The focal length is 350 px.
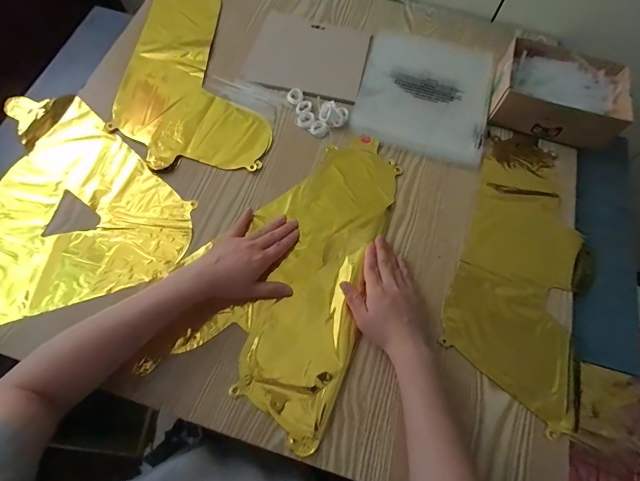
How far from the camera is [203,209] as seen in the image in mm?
505

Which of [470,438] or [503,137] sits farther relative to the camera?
[503,137]

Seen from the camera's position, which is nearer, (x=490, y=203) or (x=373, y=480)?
(x=373, y=480)

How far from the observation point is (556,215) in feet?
1.734

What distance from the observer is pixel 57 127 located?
1.797 ft

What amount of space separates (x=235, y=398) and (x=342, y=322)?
156 mm

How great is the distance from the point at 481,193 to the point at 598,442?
688mm

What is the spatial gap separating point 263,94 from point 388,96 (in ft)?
0.687

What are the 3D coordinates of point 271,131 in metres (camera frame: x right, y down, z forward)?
(-0.077, -0.173, 0.557)

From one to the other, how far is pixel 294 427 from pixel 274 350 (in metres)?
0.088

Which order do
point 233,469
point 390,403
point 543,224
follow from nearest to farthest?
1. point 233,469
2. point 390,403
3. point 543,224

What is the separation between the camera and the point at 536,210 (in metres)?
0.532

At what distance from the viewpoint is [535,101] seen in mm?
543

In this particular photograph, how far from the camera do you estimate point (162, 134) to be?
0.544 meters

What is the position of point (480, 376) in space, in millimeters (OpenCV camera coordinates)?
(199, 169, 435)

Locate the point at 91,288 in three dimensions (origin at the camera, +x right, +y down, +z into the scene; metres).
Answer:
(-0.298, 0.062, 0.456)

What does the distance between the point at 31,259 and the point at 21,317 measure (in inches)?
3.03

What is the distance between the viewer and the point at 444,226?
1.674 feet

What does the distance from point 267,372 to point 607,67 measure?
2.281ft

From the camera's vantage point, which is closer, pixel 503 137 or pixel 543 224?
pixel 543 224

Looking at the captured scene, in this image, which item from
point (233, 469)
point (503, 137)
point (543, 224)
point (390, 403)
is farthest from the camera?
point (503, 137)

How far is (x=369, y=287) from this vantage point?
0.438 meters

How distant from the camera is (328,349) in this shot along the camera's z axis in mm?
434
